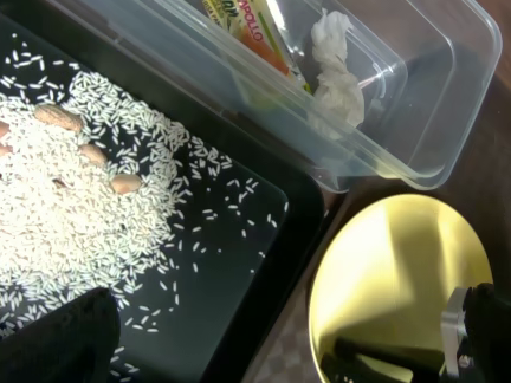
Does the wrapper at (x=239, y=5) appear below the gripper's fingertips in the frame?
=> no
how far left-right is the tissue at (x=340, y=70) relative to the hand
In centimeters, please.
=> 3.9 centimeters to the right
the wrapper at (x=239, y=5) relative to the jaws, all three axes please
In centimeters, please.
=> 3.6 centimeters to the left; 5.8 centimeters up; 23.6 centimeters forward
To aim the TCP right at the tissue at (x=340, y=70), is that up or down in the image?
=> up
